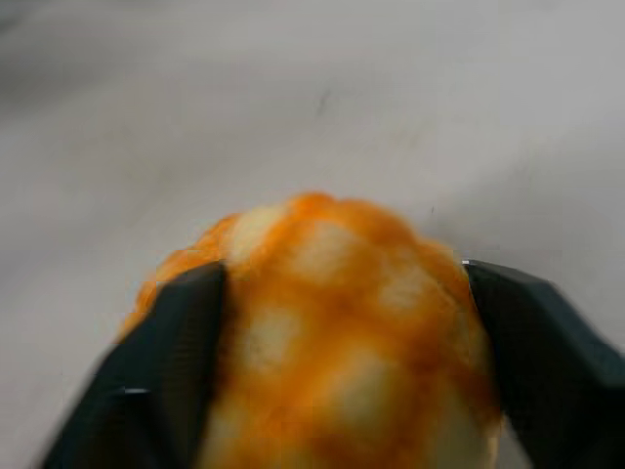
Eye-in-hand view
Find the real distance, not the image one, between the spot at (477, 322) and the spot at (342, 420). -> 40 mm
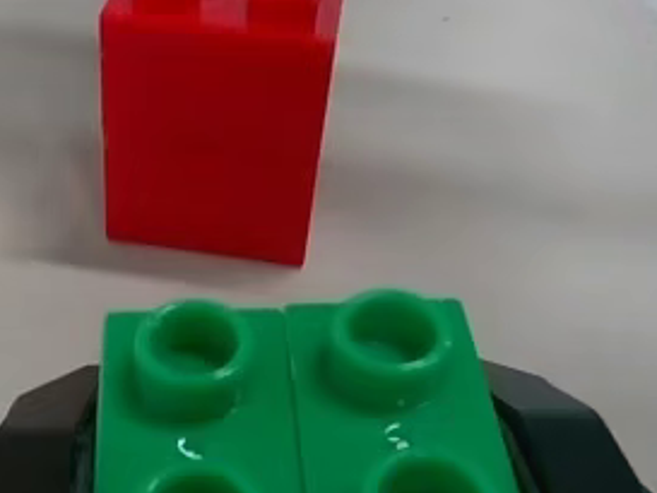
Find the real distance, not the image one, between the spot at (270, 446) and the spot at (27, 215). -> 83 mm
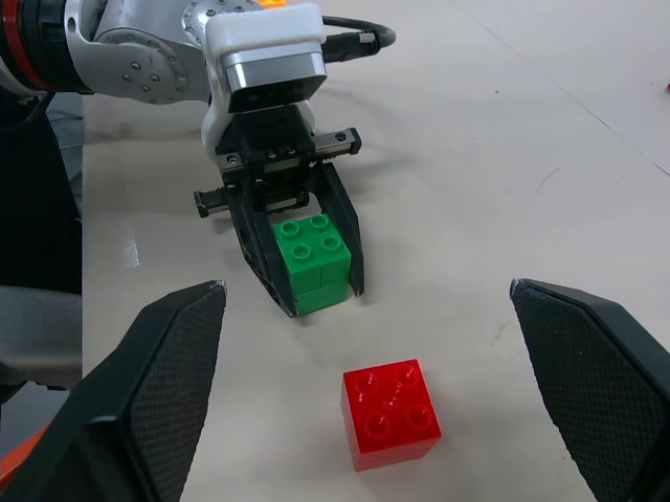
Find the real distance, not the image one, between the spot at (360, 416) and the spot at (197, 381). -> 88 mm
